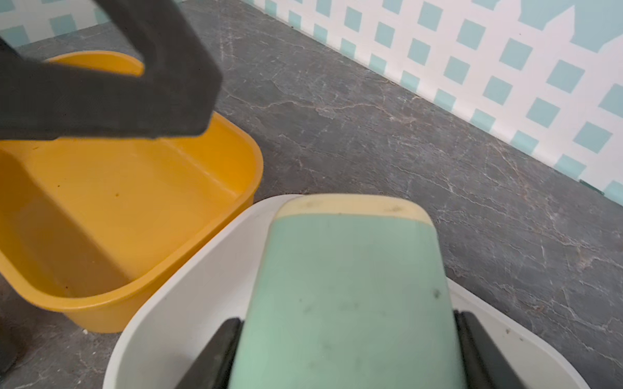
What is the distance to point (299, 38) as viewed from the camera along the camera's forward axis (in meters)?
0.53

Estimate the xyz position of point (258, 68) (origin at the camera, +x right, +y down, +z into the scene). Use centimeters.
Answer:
(-7.1, -16.4, 47.1)

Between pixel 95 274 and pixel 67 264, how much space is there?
2.3 cm

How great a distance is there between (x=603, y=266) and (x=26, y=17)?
74.5 cm

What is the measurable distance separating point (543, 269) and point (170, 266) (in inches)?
12.27

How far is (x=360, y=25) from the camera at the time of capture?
50.9cm

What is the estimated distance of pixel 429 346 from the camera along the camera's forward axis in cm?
7.9

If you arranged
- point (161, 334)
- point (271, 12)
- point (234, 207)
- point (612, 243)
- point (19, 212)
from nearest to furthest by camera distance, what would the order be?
point (161, 334) → point (234, 207) → point (19, 212) → point (612, 243) → point (271, 12)

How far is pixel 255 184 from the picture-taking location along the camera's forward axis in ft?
0.86

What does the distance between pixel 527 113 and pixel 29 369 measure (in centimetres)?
52.0

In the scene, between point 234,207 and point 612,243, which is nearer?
point 234,207

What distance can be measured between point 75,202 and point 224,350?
0.29m

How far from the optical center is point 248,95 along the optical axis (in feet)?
1.43

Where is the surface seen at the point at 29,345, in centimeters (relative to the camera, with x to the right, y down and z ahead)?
(-17.8, 8.7, 25.6)

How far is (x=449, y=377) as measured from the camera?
0.08 m

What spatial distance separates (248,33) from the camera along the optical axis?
1.729 ft

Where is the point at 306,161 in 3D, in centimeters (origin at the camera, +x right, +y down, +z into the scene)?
(-0.4, -3.5, 37.3)

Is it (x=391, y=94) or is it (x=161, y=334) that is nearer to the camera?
(x=161, y=334)

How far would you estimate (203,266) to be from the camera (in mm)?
227

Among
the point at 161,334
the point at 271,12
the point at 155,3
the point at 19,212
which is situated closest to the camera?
the point at 155,3

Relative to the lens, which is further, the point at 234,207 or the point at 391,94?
the point at 391,94

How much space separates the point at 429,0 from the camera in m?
0.42

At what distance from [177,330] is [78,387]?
7.0 cm
